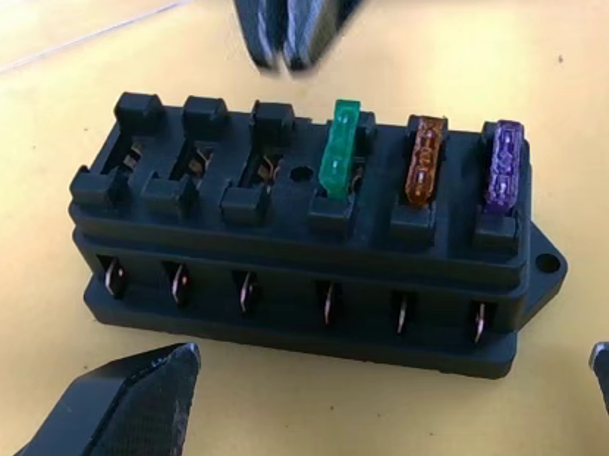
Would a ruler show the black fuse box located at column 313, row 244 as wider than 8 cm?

no

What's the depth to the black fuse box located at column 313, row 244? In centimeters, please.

10.6 cm or so.

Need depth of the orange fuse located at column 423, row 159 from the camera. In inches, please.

The camera is 4.2 in from the orange fuse located at column 423, row 159.

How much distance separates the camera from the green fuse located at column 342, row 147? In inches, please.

It's about 4.3 in away.

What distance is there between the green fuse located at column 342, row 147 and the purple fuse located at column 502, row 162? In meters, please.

Around 0.029 m.

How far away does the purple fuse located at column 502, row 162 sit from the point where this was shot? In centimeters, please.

Roughly 10.4 cm from the viewpoint.

